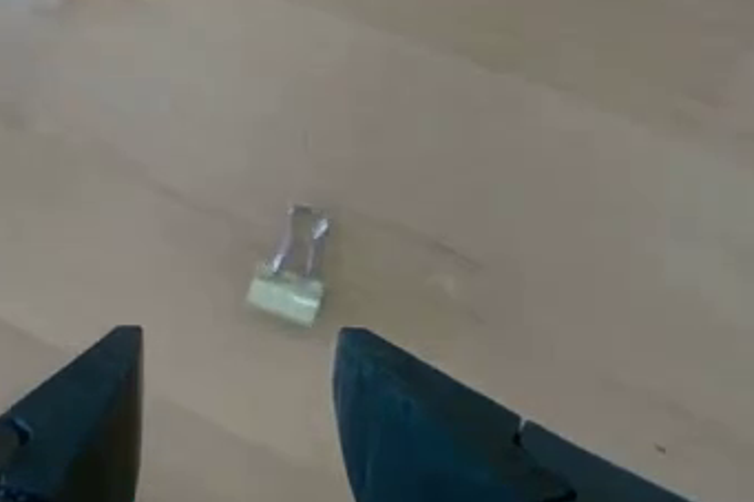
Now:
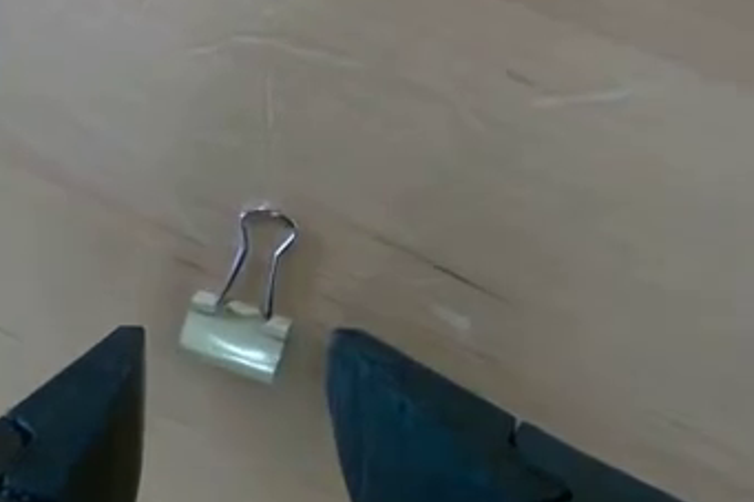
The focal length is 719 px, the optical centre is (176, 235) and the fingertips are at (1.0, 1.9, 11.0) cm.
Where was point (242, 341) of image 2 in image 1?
[290, 298]
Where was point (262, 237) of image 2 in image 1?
[304, 226]
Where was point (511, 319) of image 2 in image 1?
[498, 287]
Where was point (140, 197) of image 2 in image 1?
[217, 199]
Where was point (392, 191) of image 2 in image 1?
[404, 195]
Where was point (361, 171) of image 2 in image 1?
[375, 182]
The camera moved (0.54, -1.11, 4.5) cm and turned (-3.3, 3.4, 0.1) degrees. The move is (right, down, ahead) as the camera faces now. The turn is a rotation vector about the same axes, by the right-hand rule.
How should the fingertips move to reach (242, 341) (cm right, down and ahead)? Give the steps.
In image 1: (290, 298)
Lens distortion: small
Without the rotation = (290, 298) rotated by (3.3, -3.4, -0.1) degrees = (246, 256)
Parallax in y = 256 - 341 = -85 px
Pixels from centre = 256 - 235 = 21 px
Depth = (focal length * move down - pixels from centre * move ahead) / parallax = (719 * (-1.11) - 21 * 4.5) / (-85) = (-798.09 - 94.5) / (-85) = -892.59 / (-85) = 10.5 cm
Right of the camera = (x - centre x) * depth / focal length = (242 - 176) * 10.5 / 719 = 1.0 cm
Down from the camera = (y - centre y) * depth / focal length = (341 - 235) * 10.5 / 719 = 1.5 cm
Offset = (right, down, depth) - fingertips = (1.0, 1.5, 10.5) - (1.0, 1.9, 11.0) = (0.0, -0.4, -0.5) cm
Between the fingers? yes
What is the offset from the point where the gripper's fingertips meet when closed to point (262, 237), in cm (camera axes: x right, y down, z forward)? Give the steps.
In image 1: (304, 226)
Lens distortion: small
Without the rotation = (304, 226) rotated by (3.3, -3.4, -0.1) degrees = (261, 185)
Parallax in y = 185 - 237 = -52 px
Pixels from centre = 185 - 235 = -50 px
Depth = (focal length * move down - pixels from centre * move ahead) / parallax = (719 * (-1.11) - (-50) * 4.5) / (-52) = (-798.09 - (-225)) / (-52) = -573.09 / (-52) = 11.0 cm
Right of the camera = (x - centre x) * depth / focal length = (262 - 176) * 11.0 / 719 = 1.3 cm
Down from the camera = (y - centre y) * depth / focal length = (237 - 235) * 11.0 / 719 = 0.0 cm
Offset = (right, down, depth) - fingertips = (1.3, 0.0, 11.0) - (1.0, 1.9, 11.0) = (0.3, -1.9, 0.0) cm
Between the fingers? maybe
